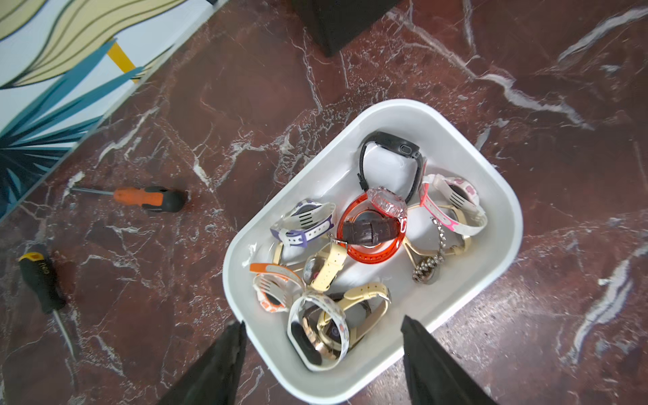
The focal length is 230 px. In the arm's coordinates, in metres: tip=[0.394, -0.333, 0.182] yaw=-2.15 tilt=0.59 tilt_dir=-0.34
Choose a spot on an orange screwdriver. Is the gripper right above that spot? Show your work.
Orange screwdriver: pixel (156, 198)
Where the gripper would land: (346, 263)
Error right in the image ≈ -0.227 m
Error up in the image ≈ 0.073 m
Image right, in the arm's axes = (cos(yaw), sin(yaw)) = (cos(-2.15), sin(-2.15)) = (-0.547, -0.837)
Image up, in the arm's axes = (-sin(yaw), cos(yaw)) = (0.837, -0.547)
Move = error right × image right + error up × image up = -0.227 × (-0.547, -0.837) + 0.073 × (0.837, -0.547) = (0.185, 0.150) m
New position = tip + move = (0.394, -0.333) + (0.185, 0.150) = (0.579, -0.183) m
Length of the move = √(0.185² + 0.150²) = 0.238 m
Lined up (within 0.02 m)? 0.238 ≥ 0.02, so no
